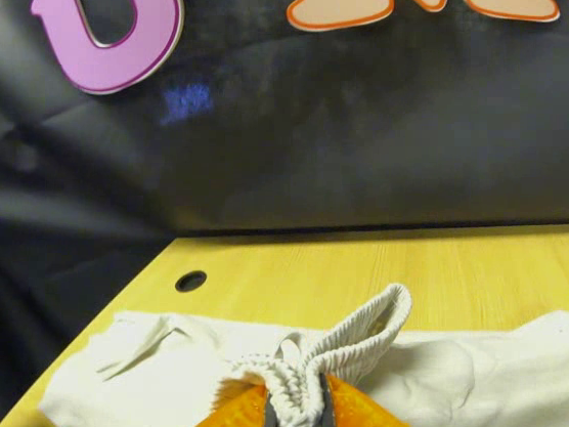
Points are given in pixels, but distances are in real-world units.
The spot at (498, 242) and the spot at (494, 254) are 37 millimeters apart.
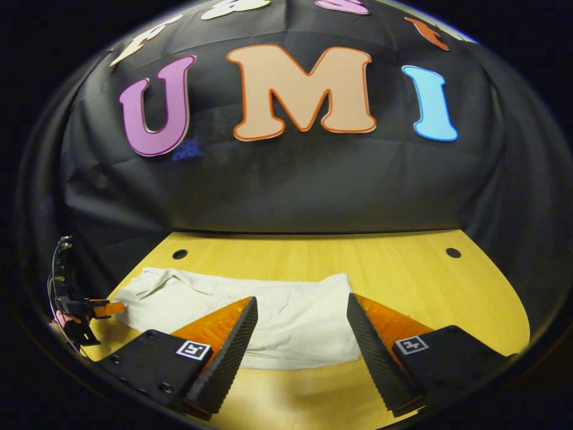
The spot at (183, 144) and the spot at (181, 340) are 524 millimeters apart.
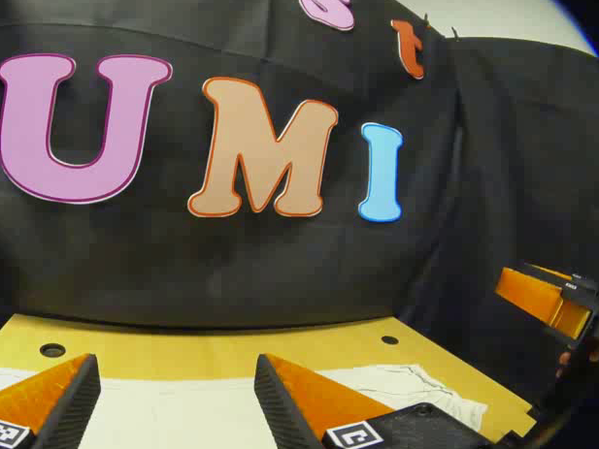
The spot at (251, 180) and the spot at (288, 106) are 189 millimeters apart.
